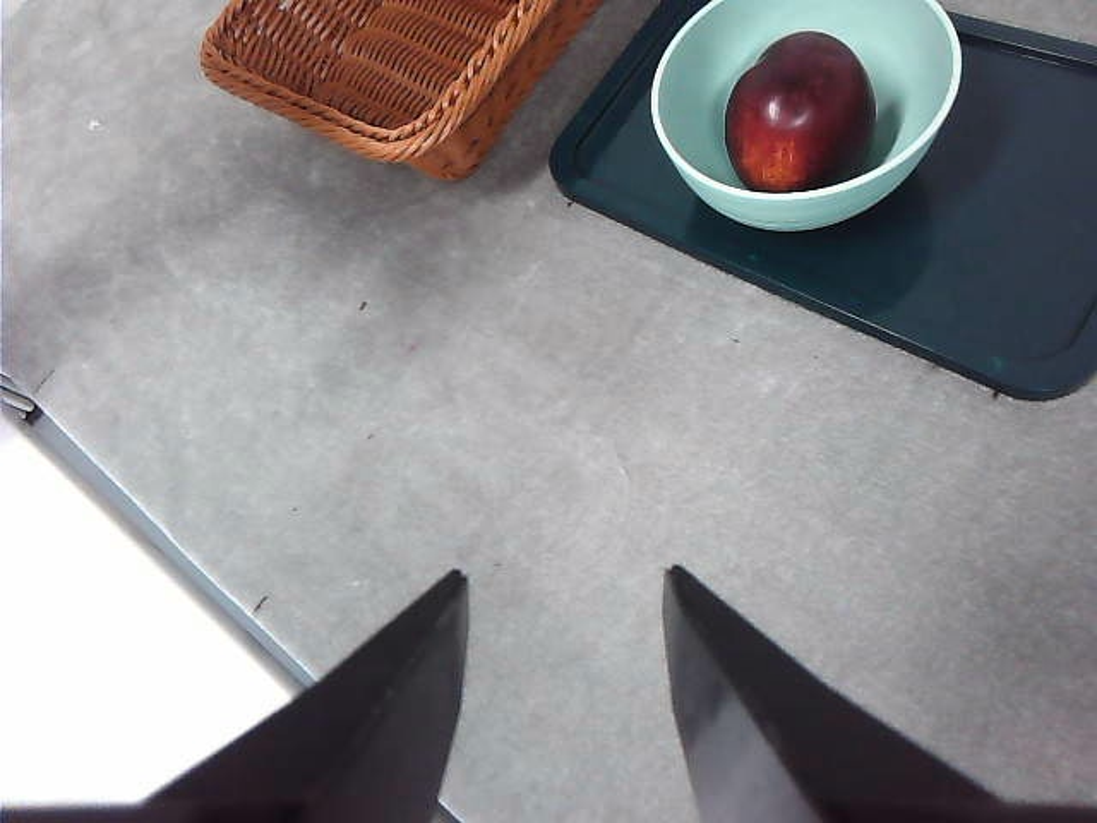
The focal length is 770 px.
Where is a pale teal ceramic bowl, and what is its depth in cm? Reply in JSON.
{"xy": [904, 42], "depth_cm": 32.6}
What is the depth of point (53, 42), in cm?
60.6
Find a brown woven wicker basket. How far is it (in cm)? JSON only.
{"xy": [408, 81], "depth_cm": 45.5}
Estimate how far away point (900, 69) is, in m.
0.331
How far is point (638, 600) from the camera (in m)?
0.311
